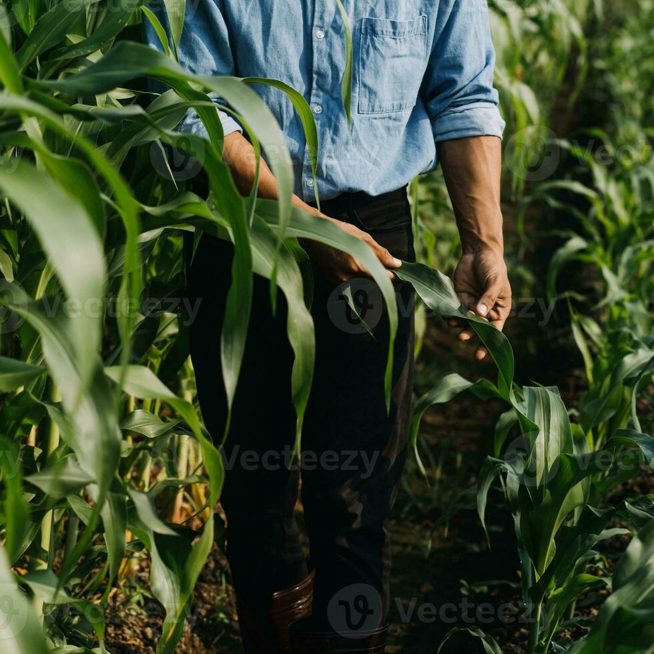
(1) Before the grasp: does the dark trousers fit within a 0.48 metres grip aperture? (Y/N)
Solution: Y
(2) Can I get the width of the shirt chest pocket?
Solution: 0.11 metres
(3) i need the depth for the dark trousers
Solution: 2.29 metres
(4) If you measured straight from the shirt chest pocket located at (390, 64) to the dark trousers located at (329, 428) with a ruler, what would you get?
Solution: 0.61 metres
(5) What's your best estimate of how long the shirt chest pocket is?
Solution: 0.15 metres
